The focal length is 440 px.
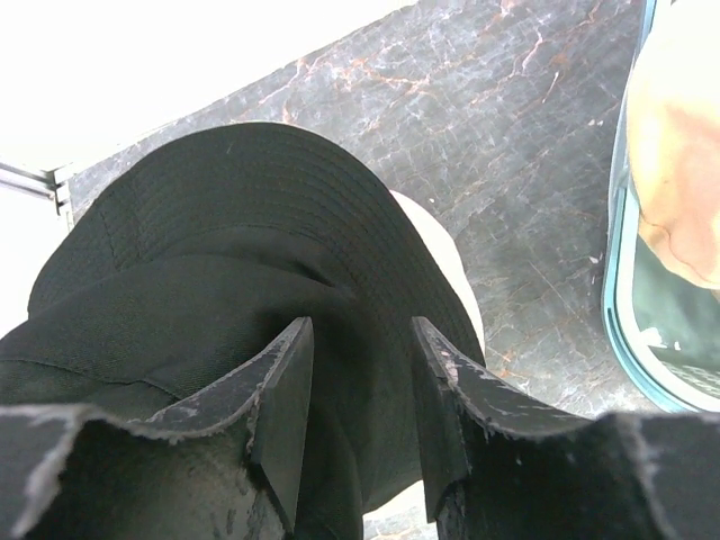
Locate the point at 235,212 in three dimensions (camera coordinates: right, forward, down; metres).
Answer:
(-0.056, 0.187, -0.024)

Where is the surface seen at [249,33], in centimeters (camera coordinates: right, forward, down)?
(-12.9, 47.7, -25.9)

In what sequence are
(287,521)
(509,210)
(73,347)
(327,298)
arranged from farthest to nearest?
(509,210), (327,298), (73,347), (287,521)

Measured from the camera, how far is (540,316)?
0.395m

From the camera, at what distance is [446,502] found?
8.6 cm

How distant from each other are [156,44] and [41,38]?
4.10 inches

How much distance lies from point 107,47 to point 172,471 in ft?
1.778

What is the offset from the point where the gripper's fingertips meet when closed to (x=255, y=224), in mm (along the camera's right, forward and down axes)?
(-44, 35, -38)

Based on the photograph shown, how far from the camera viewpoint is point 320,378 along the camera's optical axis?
0.482 ft

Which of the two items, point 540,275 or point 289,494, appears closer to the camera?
point 289,494

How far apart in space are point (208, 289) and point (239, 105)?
443 millimetres

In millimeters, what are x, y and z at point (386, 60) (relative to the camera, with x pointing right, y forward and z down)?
(21, 478, -229)

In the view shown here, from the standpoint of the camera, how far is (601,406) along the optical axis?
1.215 feet

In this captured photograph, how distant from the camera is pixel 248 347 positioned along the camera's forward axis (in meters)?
0.145

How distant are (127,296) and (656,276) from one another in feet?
1.300

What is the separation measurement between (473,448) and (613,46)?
1.535 feet

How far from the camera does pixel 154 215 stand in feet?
0.643

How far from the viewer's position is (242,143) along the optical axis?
19.9 cm

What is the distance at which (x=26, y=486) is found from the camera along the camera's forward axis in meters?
0.030

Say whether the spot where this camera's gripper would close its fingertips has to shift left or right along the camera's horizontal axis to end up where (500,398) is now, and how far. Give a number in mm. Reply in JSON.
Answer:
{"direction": "right", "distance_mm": 27}

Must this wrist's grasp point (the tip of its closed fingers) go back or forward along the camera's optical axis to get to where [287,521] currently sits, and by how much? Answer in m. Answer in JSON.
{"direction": "back", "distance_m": 0.051}

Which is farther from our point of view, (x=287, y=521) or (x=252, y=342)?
(x=252, y=342)

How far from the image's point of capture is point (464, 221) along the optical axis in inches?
16.87

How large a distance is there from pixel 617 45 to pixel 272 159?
1.248ft

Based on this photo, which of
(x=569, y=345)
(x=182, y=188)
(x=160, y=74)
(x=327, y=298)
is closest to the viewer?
(x=327, y=298)

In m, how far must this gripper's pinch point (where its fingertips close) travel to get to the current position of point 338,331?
0.016
